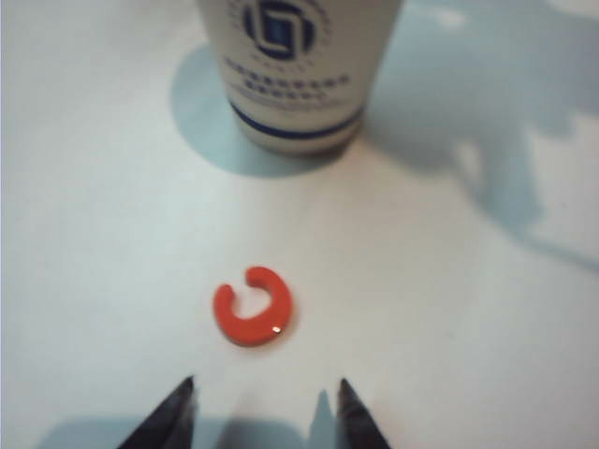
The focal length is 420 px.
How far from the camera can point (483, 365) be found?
0.127m

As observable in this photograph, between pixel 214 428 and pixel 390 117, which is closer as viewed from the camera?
pixel 214 428

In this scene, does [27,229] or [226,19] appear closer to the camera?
[226,19]

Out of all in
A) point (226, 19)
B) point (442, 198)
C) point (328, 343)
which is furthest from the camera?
point (442, 198)

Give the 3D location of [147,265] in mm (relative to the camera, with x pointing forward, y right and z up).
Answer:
(137, -51, -13)

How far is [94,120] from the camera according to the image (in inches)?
6.39

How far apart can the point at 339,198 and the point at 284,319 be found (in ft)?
0.160

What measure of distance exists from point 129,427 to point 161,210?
67 millimetres

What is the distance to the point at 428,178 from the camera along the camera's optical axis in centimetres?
15.8

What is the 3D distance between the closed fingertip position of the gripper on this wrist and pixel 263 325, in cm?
3.2

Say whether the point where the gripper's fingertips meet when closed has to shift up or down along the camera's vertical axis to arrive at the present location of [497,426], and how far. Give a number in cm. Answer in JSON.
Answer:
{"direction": "down", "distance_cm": 1.8}

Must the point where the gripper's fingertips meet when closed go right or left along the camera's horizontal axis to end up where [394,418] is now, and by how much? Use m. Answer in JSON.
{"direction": "right", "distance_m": 0.034}

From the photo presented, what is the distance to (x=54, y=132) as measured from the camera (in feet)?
0.520

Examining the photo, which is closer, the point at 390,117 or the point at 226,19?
the point at 226,19

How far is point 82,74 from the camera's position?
0.566ft

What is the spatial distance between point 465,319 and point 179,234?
9.7 cm

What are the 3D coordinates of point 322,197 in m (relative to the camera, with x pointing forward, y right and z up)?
(0.152, 0.005, 0.010)

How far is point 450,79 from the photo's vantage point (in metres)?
0.182

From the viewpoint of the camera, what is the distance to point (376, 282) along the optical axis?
5.43 inches

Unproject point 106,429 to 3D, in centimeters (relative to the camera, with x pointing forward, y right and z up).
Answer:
(11.5, -5.4, -5.5)

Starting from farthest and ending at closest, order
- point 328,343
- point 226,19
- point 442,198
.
1. point 442,198
2. point 328,343
3. point 226,19

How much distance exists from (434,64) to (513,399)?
0.446 ft

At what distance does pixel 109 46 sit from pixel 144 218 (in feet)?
0.284

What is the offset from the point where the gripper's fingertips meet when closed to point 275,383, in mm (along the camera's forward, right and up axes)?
(27, 0, -8)

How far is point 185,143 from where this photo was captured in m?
0.159

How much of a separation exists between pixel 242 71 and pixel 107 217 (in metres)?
0.068

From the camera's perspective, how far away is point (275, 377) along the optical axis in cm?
12.3
